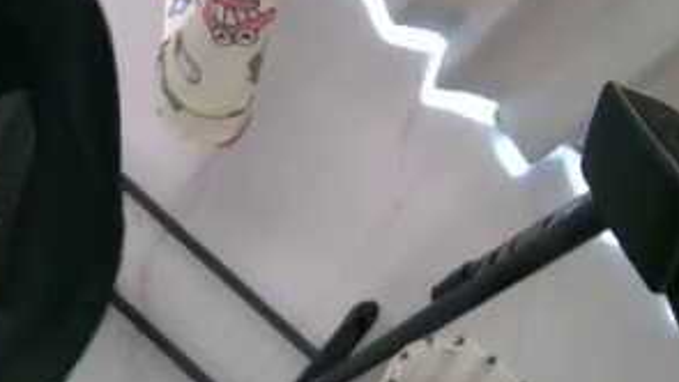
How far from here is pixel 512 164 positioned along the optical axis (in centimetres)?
141.7

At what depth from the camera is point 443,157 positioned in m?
1.38

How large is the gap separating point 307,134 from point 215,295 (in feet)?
1.11

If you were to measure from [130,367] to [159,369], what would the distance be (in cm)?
4.2

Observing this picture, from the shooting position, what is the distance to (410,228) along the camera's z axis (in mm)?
1312

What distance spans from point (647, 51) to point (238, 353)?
29.79 inches

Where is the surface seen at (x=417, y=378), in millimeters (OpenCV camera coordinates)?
(74, 182, 764)

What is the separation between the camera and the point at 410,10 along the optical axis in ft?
4.53

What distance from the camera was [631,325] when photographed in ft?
4.61

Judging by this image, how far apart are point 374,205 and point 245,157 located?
0.776 ft

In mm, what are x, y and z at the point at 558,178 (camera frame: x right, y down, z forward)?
(393, -27, 1415)

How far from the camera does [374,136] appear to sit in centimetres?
134.8

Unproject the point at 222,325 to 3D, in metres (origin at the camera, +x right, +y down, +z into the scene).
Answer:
(-0.178, 0.199, 1.122)

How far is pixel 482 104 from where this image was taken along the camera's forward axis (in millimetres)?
1402

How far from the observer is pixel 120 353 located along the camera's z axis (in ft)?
3.43

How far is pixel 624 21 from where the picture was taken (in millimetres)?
1139

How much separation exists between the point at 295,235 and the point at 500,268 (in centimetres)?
61.9
